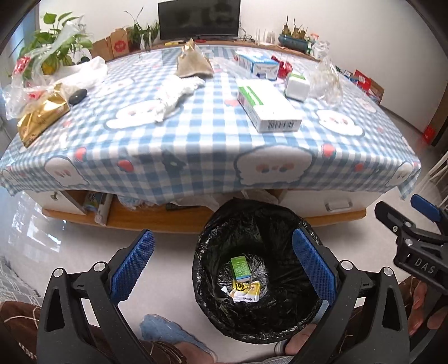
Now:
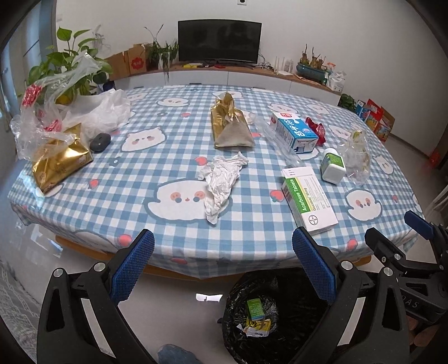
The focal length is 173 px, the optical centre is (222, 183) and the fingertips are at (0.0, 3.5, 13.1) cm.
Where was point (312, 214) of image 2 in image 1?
[267, 107]
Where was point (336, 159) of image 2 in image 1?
[297, 75]
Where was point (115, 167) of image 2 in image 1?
[87, 108]
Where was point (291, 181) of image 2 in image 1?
[244, 88]
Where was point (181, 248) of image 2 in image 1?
[125, 146]
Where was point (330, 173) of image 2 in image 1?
[292, 88]
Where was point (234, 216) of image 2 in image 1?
[182, 117]
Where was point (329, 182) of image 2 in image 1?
[294, 98]
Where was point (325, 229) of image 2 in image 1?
[287, 124]
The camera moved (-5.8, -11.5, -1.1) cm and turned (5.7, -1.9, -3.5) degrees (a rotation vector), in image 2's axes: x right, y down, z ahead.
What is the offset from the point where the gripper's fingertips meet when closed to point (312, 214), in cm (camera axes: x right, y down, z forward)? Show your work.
In image 1: (267, 107)
Lens distortion: too large to triangulate
Depth by eye ~ 21.6 cm
Right of the camera ~ 12.7 cm
Down from the camera ~ 4.3 cm
From the fingertips = (right, down, depth) - fingertips = (12.7, 4.3, 21.6) - (0.0, 3.5, 13.1) = (12.7, 0.8, 8.5) cm
Between the fingers? no
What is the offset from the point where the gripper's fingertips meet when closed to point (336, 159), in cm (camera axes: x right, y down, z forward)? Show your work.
In image 1: (297, 75)
Lens distortion: too large to triangulate
Depth by eye ~ 27.0 cm
Right of the camera ~ 21.4 cm
Down from the camera ~ -4.6 cm
From the fingertips = (right, down, depth) - fingertips = (21.4, -4.6, 27.0) - (0.0, 3.5, 13.1) = (21.4, -8.1, 13.9) cm
Between the fingers? no
